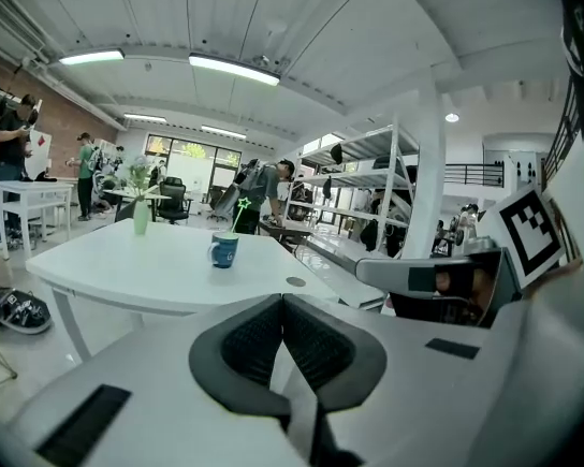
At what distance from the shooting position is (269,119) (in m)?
3.916

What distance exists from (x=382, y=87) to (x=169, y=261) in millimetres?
3455

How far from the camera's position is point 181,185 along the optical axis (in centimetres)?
302.7

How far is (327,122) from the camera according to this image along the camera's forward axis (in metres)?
3.455

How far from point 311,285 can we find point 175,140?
20.852ft

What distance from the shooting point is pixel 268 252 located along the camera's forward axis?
2.524 feet

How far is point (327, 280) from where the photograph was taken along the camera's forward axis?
2.467 m

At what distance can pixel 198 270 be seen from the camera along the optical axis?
18.11 inches

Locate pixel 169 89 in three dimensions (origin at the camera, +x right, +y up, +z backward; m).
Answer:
(-2.879, 3.340, -2.353)

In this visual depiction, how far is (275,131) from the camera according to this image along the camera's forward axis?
14.607 ft

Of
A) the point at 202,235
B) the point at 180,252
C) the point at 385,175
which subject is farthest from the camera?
the point at 385,175

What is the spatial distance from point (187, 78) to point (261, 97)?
1.668 m

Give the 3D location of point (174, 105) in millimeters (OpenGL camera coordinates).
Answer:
(-3176, 3417, -2986)

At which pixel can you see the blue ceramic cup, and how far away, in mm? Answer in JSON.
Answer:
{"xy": [223, 250], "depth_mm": 470}

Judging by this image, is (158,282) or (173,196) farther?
(173,196)

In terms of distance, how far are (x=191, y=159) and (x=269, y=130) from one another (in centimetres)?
284.1

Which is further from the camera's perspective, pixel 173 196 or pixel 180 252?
pixel 173 196

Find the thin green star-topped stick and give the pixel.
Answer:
(242,204)

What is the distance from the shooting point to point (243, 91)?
2.658 metres
